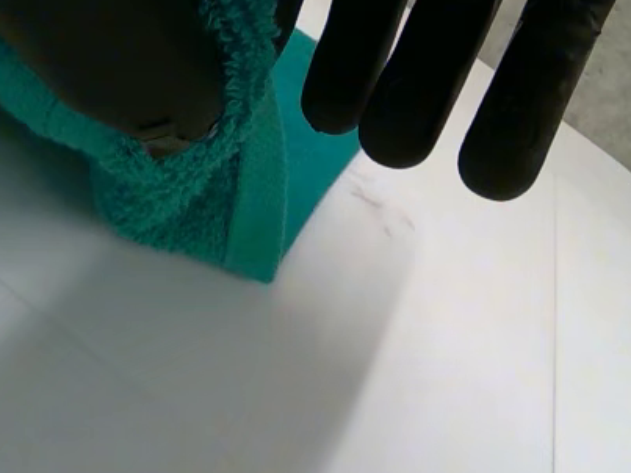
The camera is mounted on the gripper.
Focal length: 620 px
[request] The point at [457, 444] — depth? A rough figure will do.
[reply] The point at [457, 444] has a depth from the camera of 217 millimeters.
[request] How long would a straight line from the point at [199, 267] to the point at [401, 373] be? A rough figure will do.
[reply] The distance separating the point at [199, 267] and the point at [401, 373] is roughly 81 millimeters.
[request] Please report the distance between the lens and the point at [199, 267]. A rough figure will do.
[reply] The distance between the lens and the point at [199, 267] is 209 millimeters.
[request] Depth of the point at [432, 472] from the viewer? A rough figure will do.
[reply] From the lens, the point at [432, 472] is about 203 millimeters away.
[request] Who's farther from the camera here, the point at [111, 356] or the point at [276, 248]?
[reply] Of the point at [111, 356] and the point at [276, 248], the one sitting further away is the point at [276, 248].
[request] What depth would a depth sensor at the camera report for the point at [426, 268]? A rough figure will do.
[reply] The point at [426, 268] is at a depth of 283 millimeters.
